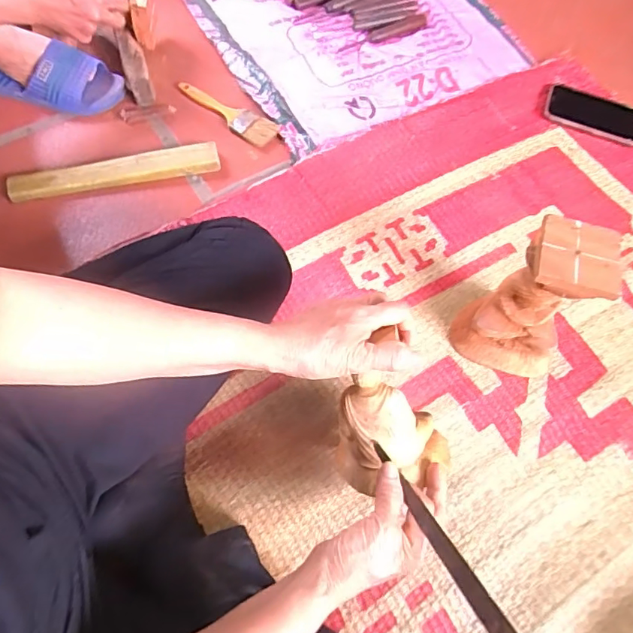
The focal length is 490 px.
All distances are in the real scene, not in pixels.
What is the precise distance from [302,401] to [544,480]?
28.4 centimetres

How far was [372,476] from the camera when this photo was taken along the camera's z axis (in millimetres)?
478

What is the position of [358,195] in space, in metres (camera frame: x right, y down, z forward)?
(0.059, -0.170, 0.696)

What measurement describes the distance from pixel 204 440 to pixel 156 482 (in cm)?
8.4

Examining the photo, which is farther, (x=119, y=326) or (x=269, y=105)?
(x=269, y=105)

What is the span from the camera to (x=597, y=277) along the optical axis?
1.526ft

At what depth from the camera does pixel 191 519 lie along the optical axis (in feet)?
1.58

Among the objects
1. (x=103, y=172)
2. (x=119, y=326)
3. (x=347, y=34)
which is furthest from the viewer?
(x=347, y=34)

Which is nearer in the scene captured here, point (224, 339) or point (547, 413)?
point (224, 339)

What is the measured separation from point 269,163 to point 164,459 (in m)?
0.44

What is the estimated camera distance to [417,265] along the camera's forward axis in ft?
2.15

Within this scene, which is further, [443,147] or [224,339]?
[443,147]

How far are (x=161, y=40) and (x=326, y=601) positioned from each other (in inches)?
33.02

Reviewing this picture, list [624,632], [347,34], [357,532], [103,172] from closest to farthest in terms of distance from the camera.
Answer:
[357,532] < [624,632] < [103,172] < [347,34]

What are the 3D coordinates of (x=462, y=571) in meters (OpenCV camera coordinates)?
(0.115, 0.200, 0.387)

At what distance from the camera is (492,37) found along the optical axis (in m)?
0.84

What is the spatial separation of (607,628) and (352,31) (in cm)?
88.7

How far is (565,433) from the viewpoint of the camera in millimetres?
574

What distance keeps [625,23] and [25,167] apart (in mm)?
981

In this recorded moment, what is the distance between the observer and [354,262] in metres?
0.65

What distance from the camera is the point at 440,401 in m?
0.58

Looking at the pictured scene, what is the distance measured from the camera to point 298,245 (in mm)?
662

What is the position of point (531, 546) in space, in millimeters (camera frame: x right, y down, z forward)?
(227, 243, 521)
